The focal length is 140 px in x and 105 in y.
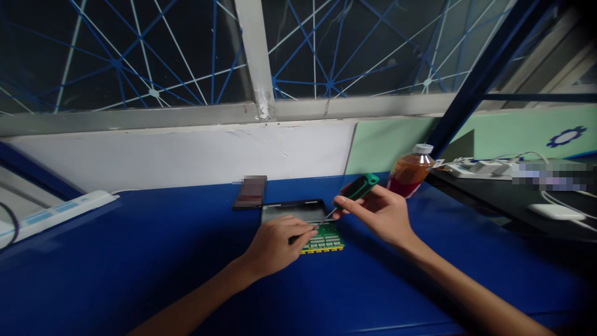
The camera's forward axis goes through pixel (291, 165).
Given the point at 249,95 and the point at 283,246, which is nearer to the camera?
the point at 283,246

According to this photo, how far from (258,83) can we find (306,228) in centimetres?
44.5

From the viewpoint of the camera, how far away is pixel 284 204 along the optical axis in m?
0.36

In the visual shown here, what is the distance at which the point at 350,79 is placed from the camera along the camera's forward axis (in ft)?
1.38

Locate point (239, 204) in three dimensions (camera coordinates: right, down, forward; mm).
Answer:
(-136, 137, 378)

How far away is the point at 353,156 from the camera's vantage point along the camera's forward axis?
18.04 inches

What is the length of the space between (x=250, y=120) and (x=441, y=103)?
640 millimetres

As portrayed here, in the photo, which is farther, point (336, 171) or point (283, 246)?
point (336, 171)

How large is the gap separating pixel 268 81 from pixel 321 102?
0.574 ft

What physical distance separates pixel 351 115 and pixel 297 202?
0.40 m

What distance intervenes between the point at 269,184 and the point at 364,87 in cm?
50.1

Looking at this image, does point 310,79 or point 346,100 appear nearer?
point 310,79

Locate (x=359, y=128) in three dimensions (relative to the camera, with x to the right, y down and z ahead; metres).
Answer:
(0.189, -0.129, 0.394)

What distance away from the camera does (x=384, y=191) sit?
0.20m

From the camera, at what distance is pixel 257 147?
1.349 ft

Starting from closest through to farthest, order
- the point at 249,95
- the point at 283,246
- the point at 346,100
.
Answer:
1. the point at 283,246
2. the point at 249,95
3. the point at 346,100

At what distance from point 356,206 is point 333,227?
14.0 centimetres

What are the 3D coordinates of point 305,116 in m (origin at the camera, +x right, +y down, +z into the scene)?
(0.049, -0.206, 0.468)

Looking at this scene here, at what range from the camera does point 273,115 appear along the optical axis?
1.377ft

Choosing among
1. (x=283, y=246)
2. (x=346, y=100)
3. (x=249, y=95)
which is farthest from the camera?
(x=346, y=100)

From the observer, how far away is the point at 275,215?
0.34 metres

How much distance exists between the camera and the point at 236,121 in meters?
0.43

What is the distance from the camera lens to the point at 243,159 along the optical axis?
0.43m
